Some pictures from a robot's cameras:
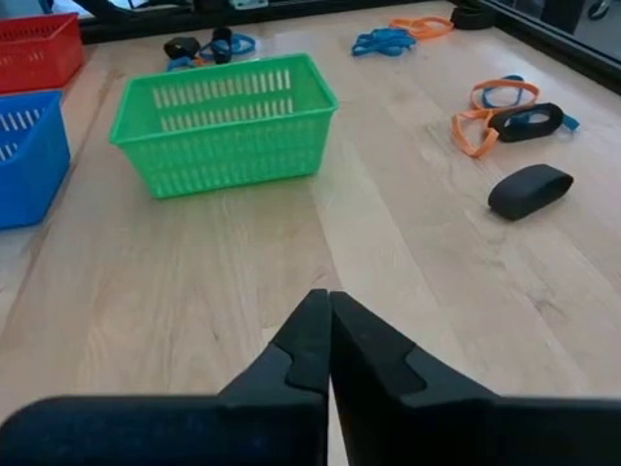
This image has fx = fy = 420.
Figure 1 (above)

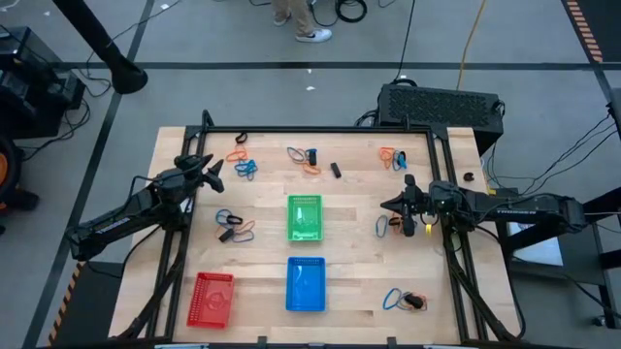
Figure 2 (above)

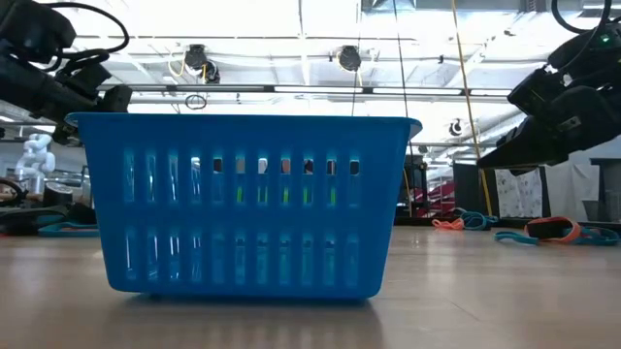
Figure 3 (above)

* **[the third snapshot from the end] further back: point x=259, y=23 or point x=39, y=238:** Point x=259, y=23
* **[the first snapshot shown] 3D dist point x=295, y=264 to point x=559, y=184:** 7 inches
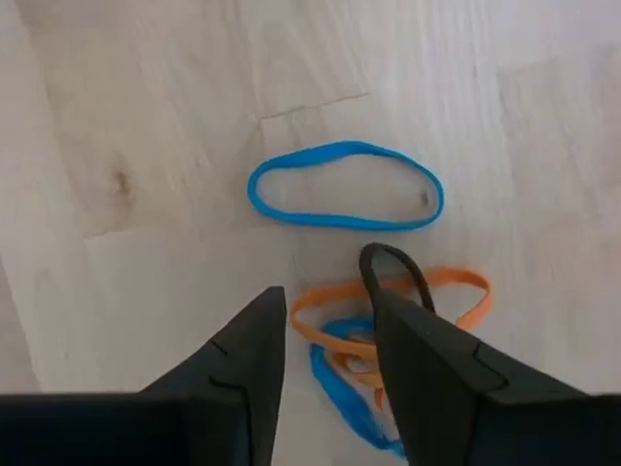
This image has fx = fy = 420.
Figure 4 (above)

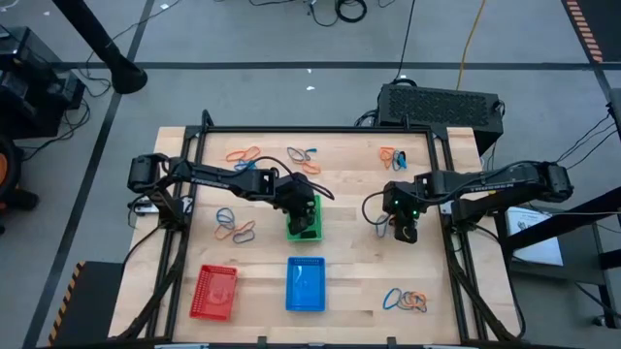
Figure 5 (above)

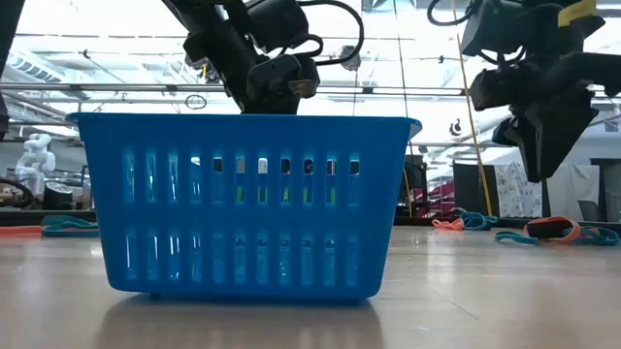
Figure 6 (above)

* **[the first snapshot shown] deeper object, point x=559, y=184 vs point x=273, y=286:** Point x=559, y=184
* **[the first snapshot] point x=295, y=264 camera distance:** 10 inches
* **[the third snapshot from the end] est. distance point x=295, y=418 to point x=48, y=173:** 6 inches
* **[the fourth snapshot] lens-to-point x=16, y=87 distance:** 7 inches
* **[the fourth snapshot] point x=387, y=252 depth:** 7 inches
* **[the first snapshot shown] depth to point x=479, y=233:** 10 inches
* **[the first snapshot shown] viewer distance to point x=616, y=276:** 9 inches
